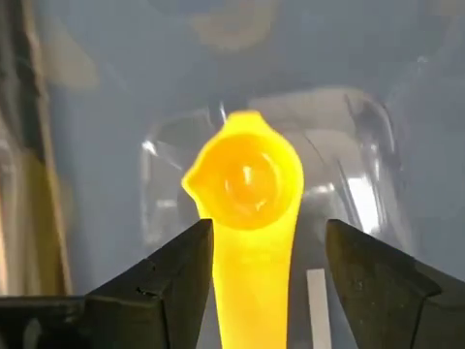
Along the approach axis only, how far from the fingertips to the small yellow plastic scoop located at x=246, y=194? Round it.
6 centimeters
